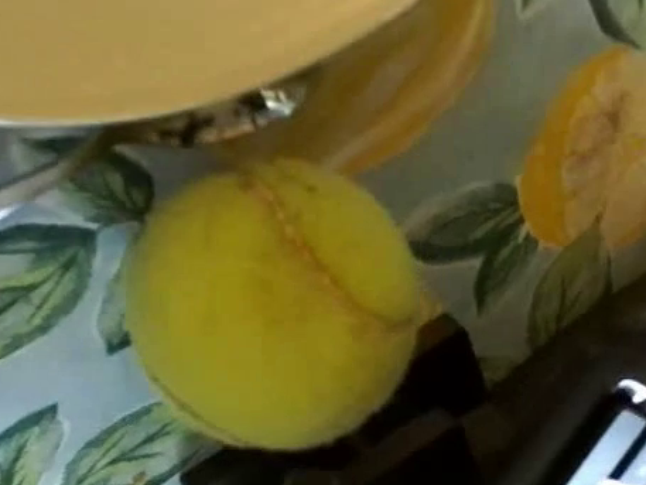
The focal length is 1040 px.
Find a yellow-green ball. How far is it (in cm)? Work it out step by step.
Location: (272, 276)
Edges: (136, 353), (413, 260)
Apparent size = √((413 − 136)² + (353 − 260)²) = 292 px
Physical size ≈ 6.2 cm
Depth = focal length × physical size ÷ apparent size = 1040 × 6.2 ÷ 292 = 22.1 cm
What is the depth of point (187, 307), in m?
0.205
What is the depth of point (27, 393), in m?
0.257
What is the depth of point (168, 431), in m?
0.293
